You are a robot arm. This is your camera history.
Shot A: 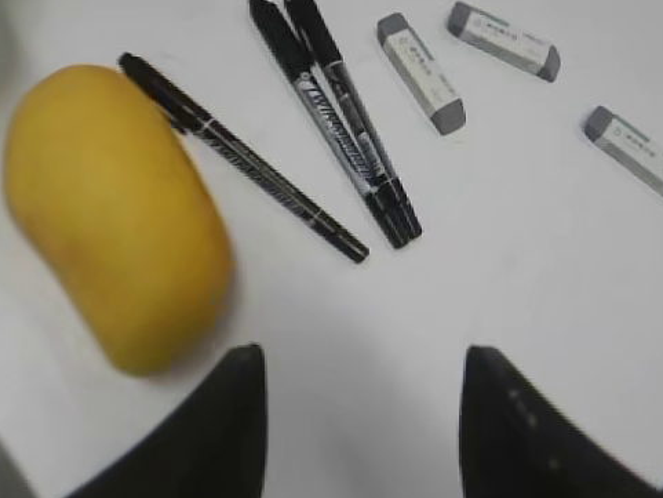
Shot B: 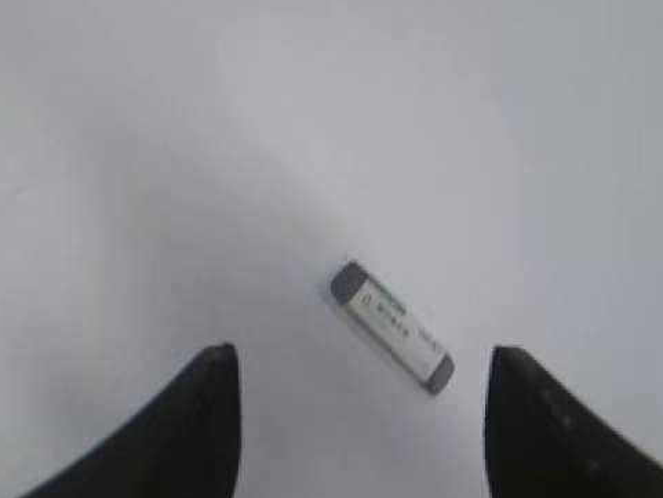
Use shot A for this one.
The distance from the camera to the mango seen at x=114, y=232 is 8.9 in.
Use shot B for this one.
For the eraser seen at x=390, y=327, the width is 0.7 in.
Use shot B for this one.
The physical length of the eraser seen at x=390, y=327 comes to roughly 2.6 in.
